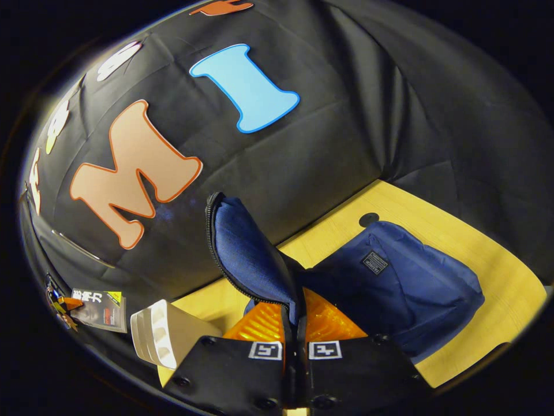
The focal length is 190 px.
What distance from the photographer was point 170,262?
488mm

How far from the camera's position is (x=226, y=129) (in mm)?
365

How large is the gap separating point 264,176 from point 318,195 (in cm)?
16.1

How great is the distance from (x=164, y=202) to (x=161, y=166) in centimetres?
10.0

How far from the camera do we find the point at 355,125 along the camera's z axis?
415 mm

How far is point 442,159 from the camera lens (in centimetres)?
45.0

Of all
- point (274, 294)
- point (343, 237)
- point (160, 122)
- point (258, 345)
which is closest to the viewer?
point (258, 345)

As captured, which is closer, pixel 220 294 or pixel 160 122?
pixel 160 122

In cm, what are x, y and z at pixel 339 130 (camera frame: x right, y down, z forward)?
(15.5, -22.8, 41.4)

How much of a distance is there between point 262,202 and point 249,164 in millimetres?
113

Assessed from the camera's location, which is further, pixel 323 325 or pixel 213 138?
pixel 213 138

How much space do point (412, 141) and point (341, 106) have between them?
11.28 inches

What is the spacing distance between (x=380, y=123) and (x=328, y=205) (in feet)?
1.050

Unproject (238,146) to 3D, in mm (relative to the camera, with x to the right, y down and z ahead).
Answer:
(-88, -156, 387)

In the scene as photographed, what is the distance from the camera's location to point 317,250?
457 mm

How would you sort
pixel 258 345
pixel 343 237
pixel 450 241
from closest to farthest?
pixel 258 345 → pixel 450 241 → pixel 343 237

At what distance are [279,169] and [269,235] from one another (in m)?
0.210

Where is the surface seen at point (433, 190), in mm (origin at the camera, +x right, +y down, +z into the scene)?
(528, -72, 460)

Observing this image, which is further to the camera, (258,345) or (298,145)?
(298,145)

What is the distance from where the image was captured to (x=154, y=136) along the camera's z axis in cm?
32.8

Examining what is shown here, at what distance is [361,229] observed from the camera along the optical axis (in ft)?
1.390

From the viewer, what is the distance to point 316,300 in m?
0.109

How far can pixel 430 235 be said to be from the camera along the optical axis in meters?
0.281
